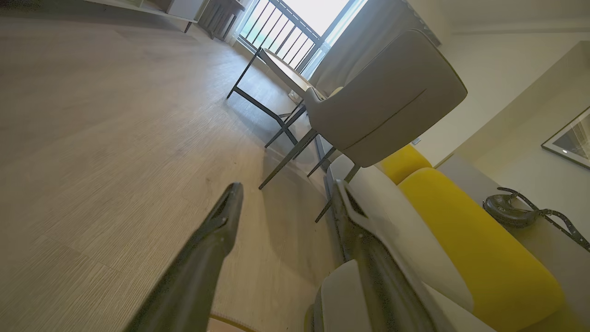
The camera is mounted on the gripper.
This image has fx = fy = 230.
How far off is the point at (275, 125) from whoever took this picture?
205 cm
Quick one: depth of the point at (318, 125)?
106 cm
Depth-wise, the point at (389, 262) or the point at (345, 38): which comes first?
The point at (389, 262)
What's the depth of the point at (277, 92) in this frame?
294 cm
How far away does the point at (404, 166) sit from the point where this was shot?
200 cm
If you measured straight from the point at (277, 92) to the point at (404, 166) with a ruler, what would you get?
178 cm
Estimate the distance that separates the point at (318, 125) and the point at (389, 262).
101 cm
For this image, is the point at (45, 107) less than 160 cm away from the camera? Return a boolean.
True
